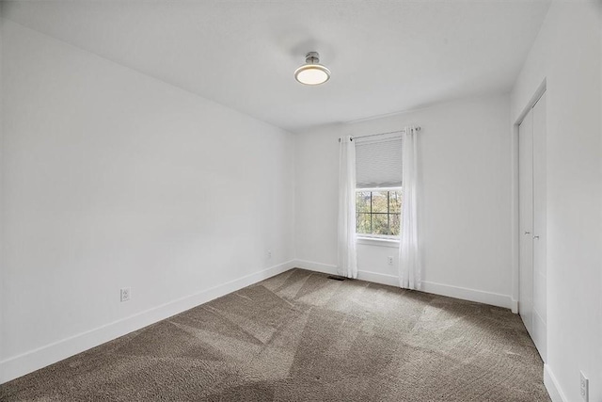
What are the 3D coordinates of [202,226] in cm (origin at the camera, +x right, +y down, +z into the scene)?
(-124, 32, 341)

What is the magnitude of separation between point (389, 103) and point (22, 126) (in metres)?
3.71

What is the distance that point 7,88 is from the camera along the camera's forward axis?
6.38 ft

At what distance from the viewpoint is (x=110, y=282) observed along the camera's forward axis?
8.30 feet

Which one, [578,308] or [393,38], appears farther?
[393,38]

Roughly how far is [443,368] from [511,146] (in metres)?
2.56

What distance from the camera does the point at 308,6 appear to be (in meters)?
1.81

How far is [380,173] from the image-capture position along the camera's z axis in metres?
4.23

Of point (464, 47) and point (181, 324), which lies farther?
point (181, 324)

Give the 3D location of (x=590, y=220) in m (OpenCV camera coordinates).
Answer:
(1.38, 0.09, 1.28)

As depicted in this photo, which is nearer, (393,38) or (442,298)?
(393,38)

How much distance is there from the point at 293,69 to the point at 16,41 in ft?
7.01

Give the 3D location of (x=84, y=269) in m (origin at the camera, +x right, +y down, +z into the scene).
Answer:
(-1.90, 0.60, 2.36)

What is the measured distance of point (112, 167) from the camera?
8.34ft

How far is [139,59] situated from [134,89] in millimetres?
332

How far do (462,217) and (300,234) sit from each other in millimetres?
2621

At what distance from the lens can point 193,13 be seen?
190 cm

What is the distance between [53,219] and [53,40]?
4.74 ft

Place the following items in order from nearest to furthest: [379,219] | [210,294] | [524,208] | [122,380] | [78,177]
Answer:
[122,380], [78,177], [524,208], [210,294], [379,219]

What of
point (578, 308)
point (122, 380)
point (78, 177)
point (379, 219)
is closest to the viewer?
point (578, 308)

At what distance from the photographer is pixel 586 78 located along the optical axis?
4.33ft

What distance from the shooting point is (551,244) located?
182 centimetres

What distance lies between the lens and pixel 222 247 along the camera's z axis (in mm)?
3666
